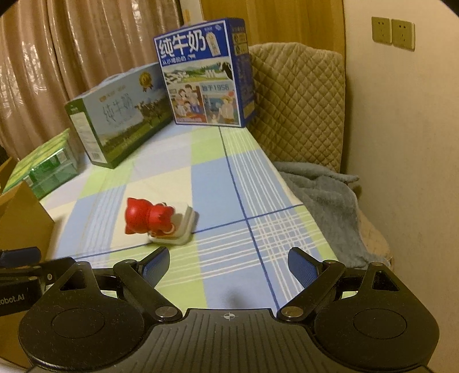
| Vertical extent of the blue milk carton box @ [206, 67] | 26.8 cm. |
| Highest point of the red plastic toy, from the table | 6.8 cm. |
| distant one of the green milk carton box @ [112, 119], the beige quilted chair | The beige quilted chair. |
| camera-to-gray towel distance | 62.3 cm. |
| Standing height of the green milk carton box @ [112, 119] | 19.6 cm. |
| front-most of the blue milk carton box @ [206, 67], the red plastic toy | The red plastic toy. |
